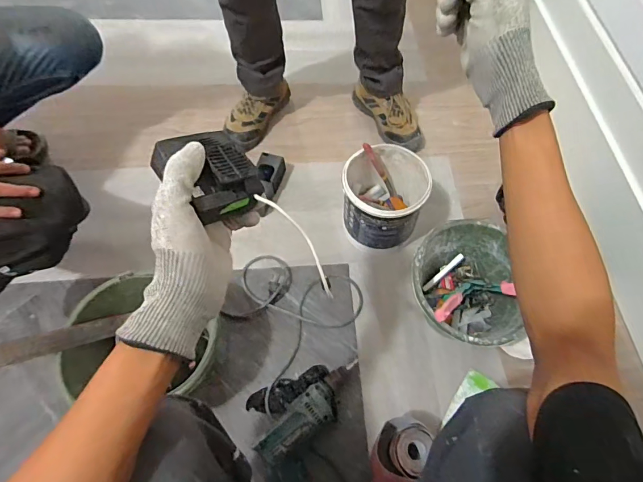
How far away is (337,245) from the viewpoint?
98.7 cm

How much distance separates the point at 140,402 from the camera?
1.083ft

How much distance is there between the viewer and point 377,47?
95.0cm

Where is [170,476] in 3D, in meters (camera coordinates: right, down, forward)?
(-0.128, 0.204, 0.356)

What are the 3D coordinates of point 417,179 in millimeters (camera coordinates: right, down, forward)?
(229, -142, 899)

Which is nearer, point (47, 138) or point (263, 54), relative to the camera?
point (263, 54)

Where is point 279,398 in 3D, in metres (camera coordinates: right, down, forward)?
(-0.080, 0.320, 0.809)

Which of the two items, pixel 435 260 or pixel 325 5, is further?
pixel 325 5

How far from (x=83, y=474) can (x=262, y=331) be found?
58.1 centimetres

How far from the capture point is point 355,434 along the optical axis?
2.554 ft

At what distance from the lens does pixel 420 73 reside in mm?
1285

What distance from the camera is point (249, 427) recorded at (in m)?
0.800

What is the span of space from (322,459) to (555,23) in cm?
128.0

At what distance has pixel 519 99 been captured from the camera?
0.366 meters

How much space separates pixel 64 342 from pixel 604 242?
1.137 meters

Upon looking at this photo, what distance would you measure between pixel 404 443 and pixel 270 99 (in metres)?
0.907

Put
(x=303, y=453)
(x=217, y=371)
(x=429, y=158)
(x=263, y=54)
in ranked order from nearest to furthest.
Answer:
(x=303, y=453), (x=217, y=371), (x=263, y=54), (x=429, y=158)

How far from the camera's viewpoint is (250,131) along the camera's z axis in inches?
42.72

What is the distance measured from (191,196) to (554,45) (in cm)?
119.7

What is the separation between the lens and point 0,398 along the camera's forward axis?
0.847 metres

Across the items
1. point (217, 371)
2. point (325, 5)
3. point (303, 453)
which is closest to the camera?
point (303, 453)

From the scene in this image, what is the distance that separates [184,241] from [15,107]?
0.846 meters

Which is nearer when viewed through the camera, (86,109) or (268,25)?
(268,25)
